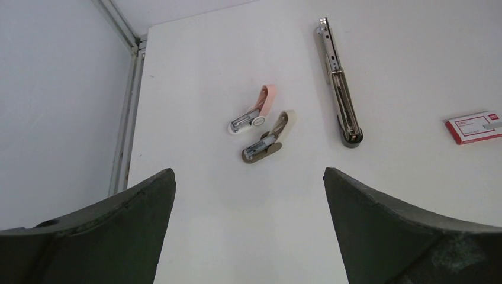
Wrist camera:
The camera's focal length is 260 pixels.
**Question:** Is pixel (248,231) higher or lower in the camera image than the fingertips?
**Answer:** Lower

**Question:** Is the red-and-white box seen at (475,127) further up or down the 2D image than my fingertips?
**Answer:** Up

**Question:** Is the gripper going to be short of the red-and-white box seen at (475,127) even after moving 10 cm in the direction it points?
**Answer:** Yes

